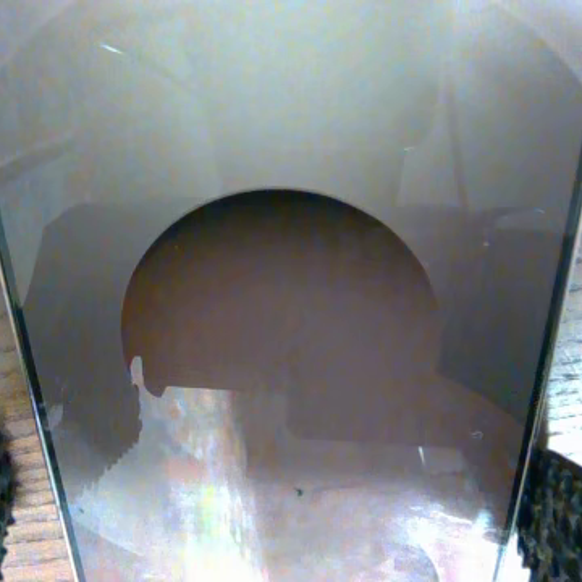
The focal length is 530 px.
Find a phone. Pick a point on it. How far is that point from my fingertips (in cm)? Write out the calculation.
Where the fingertips would meet: pixel (273, 477), depth ≈ 9.5 cm
Phone: pixel (283, 175), depth ≈ 6.6 cm
Forward = object depth - fingertip depth = 6.6 - 9.5 = -2.9 cm
Right of the fingertips ≈ 0.2 cm
Down from the fingertips ≈ -4.8 cm
Distance = √(forward² + right² + down²) = √((-2.9)² + 0.2² + (-4.8)²) = 5.6 cm
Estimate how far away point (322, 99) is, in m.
0.063
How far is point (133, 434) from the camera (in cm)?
8.2
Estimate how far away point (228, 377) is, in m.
0.077
